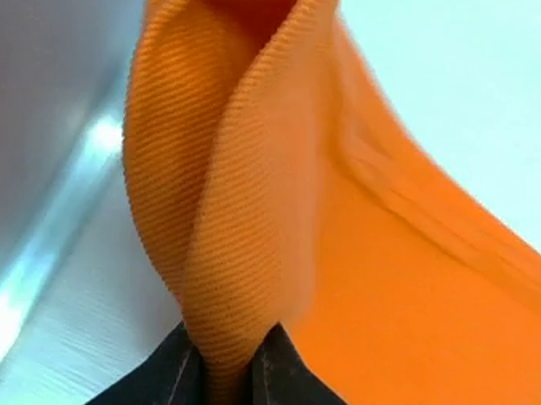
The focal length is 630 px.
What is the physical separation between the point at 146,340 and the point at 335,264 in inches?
5.68

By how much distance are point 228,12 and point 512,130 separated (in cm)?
41.3

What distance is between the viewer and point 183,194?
0.130m

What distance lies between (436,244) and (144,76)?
375 mm

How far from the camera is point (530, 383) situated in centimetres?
48.4

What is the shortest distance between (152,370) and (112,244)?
0.344 meters

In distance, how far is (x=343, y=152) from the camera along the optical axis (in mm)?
442

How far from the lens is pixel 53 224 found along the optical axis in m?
0.431

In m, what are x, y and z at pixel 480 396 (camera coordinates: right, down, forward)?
(0.162, 0.149, 0.473)

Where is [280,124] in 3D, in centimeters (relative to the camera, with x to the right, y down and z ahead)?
(0.2, -1.6, 13.2)

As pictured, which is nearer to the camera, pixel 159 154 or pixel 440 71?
pixel 159 154

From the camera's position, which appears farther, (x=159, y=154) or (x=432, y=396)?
(x=432, y=396)

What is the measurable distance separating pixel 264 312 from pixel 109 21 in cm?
34.3

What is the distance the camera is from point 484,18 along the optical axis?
487 millimetres

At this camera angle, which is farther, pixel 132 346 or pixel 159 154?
pixel 132 346

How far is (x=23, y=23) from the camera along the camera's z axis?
0.406 metres

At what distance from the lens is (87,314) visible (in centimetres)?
42.9

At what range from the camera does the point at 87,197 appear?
0.432m

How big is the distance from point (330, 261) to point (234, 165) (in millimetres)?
328

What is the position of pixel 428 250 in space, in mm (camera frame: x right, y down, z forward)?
(117, 36, 465)

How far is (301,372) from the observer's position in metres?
0.100
